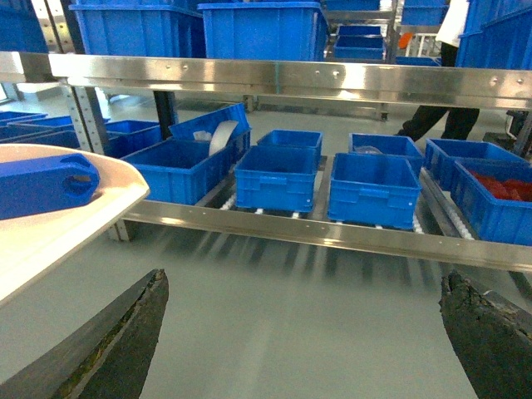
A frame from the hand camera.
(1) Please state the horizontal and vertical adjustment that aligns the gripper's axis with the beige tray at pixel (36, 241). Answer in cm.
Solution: 21.1 cm left / 9.4 cm down
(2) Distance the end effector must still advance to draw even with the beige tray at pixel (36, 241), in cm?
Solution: Approx. 14.6 cm
